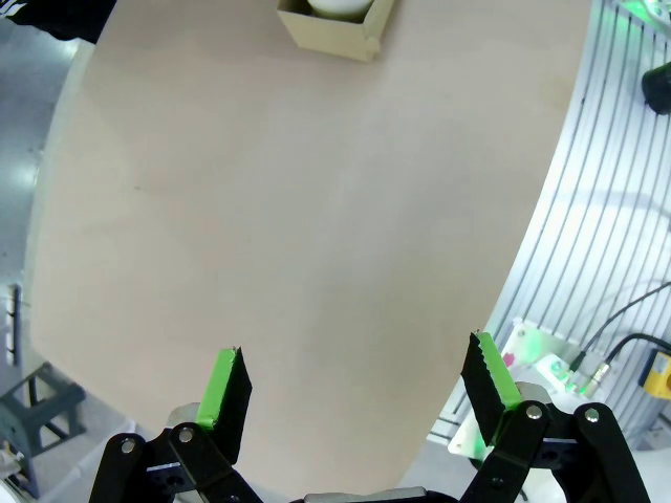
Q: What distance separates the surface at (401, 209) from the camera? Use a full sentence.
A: The range from the camera to the surface at (401, 209) is 38.5cm.
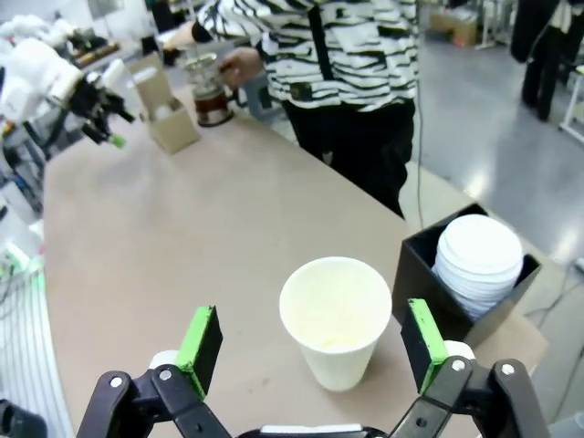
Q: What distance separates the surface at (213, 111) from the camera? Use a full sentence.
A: The range from the camera to the surface at (213, 111) is 78.6cm.
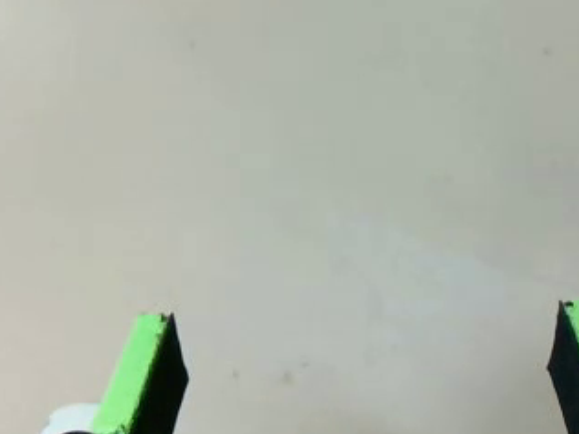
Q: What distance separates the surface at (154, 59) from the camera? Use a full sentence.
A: The range from the camera to the surface at (154, 59) is 38.2cm.
